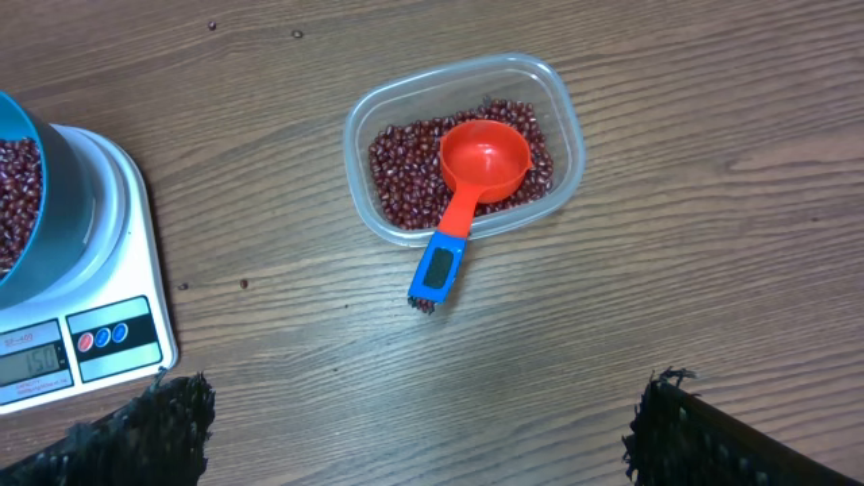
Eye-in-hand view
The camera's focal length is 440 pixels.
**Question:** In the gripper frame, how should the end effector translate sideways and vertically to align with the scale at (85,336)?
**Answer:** 27.3 cm left / 14.1 cm down

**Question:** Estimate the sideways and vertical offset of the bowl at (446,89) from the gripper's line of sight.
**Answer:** 1.1 cm right / 3.9 cm up

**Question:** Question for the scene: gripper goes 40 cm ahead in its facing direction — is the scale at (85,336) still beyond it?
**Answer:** no

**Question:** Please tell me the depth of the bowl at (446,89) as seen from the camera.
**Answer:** 31.8 cm

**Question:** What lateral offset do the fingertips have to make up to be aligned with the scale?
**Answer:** 27.3 cm left

